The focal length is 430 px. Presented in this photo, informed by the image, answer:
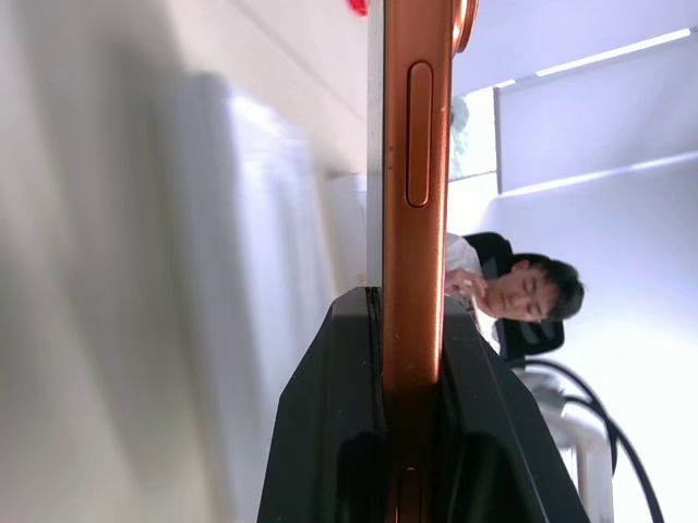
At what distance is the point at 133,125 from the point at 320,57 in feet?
0.84

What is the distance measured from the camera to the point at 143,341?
0.13 meters

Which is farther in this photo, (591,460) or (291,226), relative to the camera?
(291,226)

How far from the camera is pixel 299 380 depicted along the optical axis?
0.07 m

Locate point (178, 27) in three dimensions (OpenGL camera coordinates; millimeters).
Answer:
(-70, 98, -175)

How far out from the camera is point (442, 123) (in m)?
0.06

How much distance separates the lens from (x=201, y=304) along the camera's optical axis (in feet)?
0.52

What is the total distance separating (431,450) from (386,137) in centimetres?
4.8

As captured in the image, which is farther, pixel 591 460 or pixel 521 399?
pixel 591 460

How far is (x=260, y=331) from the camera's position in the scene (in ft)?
0.64

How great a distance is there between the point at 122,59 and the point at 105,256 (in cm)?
7.0

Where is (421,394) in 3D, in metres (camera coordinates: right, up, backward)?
(0.011, -0.020, -0.066)

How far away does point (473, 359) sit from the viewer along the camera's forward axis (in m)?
0.07

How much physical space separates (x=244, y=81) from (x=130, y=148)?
0.328ft

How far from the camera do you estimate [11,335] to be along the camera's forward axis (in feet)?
0.31

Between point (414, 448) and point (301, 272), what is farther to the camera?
point (301, 272)

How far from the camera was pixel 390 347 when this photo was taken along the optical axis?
0.212ft

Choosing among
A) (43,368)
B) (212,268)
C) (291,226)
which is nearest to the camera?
(43,368)

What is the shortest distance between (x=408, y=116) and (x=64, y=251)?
97 millimetres

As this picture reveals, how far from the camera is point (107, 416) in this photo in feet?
0.37

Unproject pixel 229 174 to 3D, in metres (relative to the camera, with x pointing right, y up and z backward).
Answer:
(-0.053, 0.040, -0.192)

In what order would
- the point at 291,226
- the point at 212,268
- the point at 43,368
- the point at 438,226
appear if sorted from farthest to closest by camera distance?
the point at 291,226 > the point at 212,268 > the point at 43,368 > the point at 438,226

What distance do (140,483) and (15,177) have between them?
87 mm
